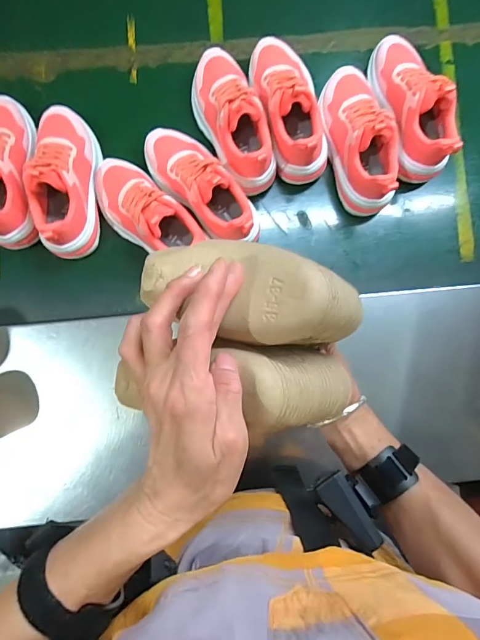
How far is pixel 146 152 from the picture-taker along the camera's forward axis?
550 millimetres

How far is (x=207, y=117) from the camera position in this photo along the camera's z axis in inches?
21.54

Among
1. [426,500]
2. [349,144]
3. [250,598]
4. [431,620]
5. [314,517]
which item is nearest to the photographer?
[431,620]

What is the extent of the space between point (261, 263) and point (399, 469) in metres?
0.223

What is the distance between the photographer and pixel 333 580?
9.66 inches

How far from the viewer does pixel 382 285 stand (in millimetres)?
561

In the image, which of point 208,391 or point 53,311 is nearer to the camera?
point 208,391

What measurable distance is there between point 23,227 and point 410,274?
540 millimetres

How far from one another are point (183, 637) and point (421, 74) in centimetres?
63.6

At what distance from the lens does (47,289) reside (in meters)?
0.571

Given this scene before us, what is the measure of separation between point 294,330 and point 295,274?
0.122 feet

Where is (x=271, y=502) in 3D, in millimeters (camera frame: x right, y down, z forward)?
(32, 188, 406)

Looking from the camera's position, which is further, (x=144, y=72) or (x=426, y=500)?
(x=144, y=72)

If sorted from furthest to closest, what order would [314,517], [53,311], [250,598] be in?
[53,311], [314,517], [250,598]

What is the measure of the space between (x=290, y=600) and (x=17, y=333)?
0.481m

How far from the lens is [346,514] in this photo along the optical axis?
13.52 inches

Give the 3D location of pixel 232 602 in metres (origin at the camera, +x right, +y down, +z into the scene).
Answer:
(-0.004, 0.156, 0.217)

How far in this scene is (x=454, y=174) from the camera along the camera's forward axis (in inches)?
22.87

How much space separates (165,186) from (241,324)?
350mm

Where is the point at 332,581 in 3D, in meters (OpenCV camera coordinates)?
(0.057, 0.162, 0.245)

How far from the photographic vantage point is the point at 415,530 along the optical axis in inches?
13.02

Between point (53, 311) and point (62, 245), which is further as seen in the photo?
point (53, 311)

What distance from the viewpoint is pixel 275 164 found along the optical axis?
0.546 m
